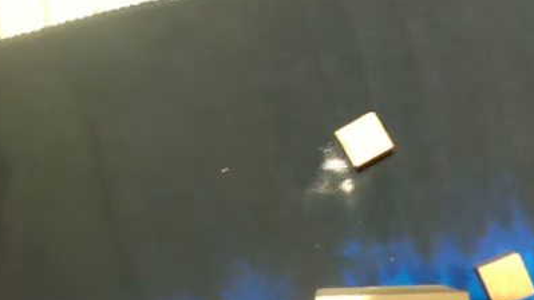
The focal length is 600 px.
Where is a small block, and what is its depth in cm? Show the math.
Pixel: (503, 276)
Edge pixels: (485, 288), (527, 271)
Span in the image = sqrt((527 - 485)^2 + (288 - 271)^2) = 45 px
Actual span: about 3.1 cm
Depth = focal length * actual span / span in the image = 600 * 3.1 / 45 = 41.3 cm
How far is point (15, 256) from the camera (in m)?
0.498
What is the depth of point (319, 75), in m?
0.473
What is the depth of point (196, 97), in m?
0.484
